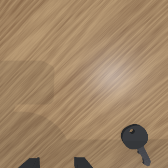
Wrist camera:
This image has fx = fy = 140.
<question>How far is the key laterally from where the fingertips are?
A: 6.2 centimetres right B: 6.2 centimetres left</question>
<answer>A</answer>
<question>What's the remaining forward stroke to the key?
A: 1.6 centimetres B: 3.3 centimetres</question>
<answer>A</answer>
